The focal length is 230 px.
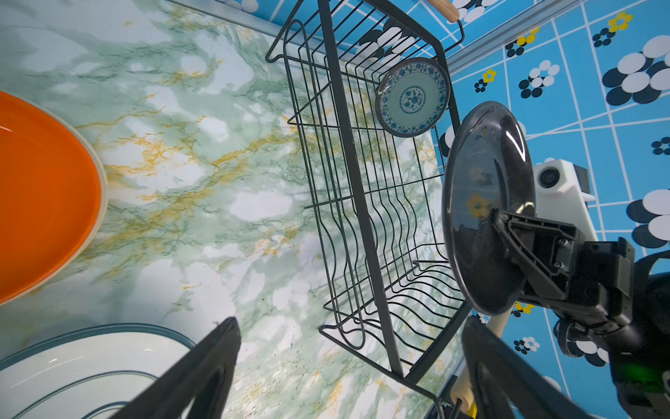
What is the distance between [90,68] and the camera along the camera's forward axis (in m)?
0.22

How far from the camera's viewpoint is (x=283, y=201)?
0.34 meters

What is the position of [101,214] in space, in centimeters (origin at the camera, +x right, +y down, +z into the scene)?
(-21.0, 1.5, 20.1)

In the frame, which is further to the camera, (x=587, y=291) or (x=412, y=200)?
(x=412, y=200)

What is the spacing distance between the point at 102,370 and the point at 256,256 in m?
0.15

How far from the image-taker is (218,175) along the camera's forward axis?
288 millimetres

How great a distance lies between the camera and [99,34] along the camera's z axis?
0.23m

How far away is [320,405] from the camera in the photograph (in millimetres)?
335

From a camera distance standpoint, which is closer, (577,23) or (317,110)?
(317,110)

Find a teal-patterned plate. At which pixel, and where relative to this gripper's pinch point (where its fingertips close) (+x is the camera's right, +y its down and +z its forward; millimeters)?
[412,96], offset (139, -246, 395)

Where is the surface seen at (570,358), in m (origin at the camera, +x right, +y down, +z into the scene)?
(0.589, 0.401, 0.616)

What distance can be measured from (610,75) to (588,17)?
128mm

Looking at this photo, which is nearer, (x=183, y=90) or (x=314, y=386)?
(x=183, y=90)

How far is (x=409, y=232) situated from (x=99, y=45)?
1.834ft

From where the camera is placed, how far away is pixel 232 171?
301 millimetres

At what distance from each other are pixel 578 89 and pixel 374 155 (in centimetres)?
48.1

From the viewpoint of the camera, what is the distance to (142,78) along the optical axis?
25.1cm

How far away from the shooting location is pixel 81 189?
0.647ft
